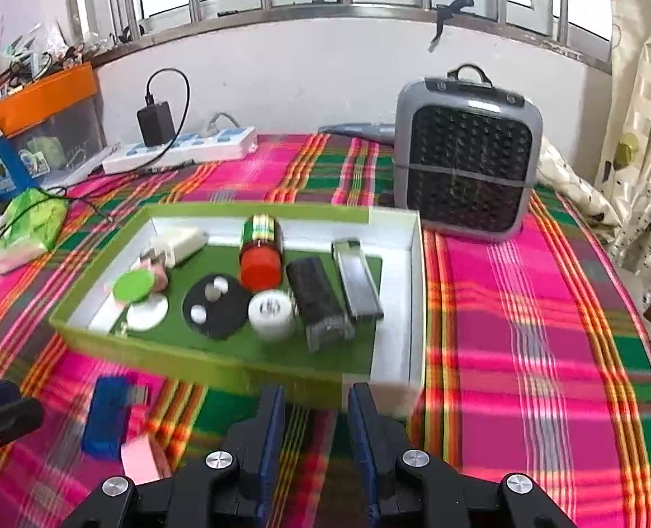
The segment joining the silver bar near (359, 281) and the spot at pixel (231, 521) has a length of 18.0 centimetres.
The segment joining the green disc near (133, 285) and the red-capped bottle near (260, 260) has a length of 8.8 centimetres.
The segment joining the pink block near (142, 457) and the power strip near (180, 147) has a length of 43.4 centimetres.
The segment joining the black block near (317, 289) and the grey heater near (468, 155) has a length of 15.0 centimetres.
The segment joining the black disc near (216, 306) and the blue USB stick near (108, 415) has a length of 9.5 centimetres.
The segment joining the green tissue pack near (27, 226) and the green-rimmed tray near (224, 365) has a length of 34.6 centimetres.
